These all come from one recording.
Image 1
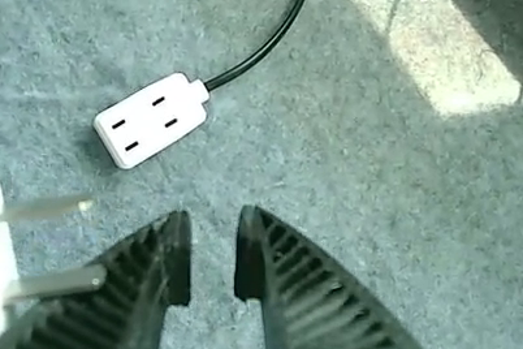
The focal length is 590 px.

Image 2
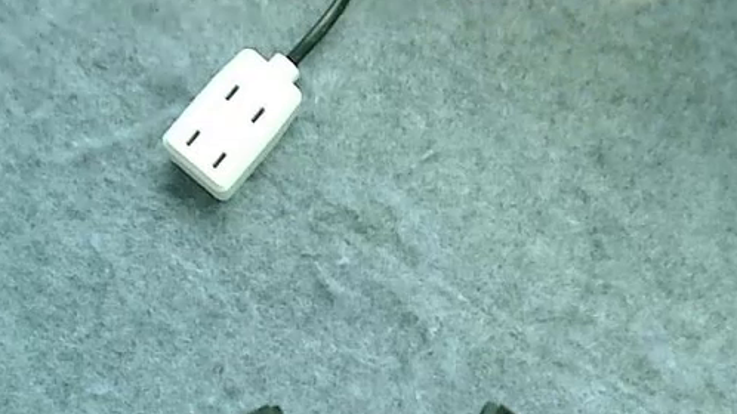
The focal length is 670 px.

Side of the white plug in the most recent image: left.
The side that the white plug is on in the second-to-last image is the left.
